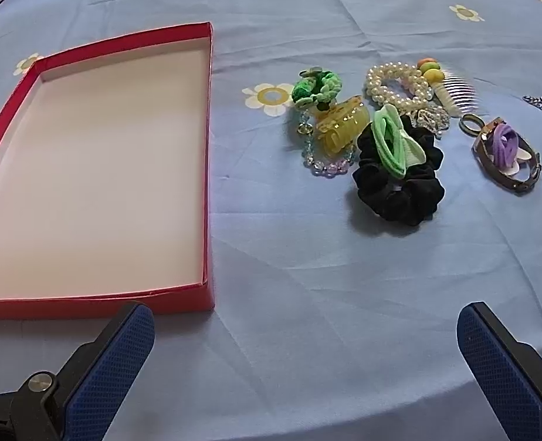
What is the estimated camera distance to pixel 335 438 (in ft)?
0.475

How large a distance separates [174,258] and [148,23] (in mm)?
329

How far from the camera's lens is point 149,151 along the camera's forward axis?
258 mm

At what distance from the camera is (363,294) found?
0.610 feet

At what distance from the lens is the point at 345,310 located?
0.596ft

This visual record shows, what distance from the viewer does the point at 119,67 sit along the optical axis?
1.079 feet

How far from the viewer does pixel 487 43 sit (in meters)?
0.344

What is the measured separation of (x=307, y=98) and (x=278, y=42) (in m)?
0.146

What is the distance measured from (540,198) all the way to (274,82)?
239 mm

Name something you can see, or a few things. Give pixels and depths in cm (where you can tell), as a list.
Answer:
- strap (524, 186): 21.7 cm
- light green hair tie (397, 144)
- empty red box (200, 168): 24.4 cm
- pearl bracelet (397, 86)
- black scrunchie (400, 182): 20.5 cm
- comb (458, 94): 27.6 cm

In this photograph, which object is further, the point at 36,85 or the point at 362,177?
the point at 36,85

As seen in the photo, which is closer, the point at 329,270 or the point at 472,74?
the point at 329,270

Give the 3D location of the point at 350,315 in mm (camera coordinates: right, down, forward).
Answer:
(40, 49, 180)

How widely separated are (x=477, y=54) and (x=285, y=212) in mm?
303

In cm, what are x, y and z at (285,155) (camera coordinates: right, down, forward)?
(1.0, -4.5, 24.9)

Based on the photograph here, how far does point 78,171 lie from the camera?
25.0 cm

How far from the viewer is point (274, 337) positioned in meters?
0.176
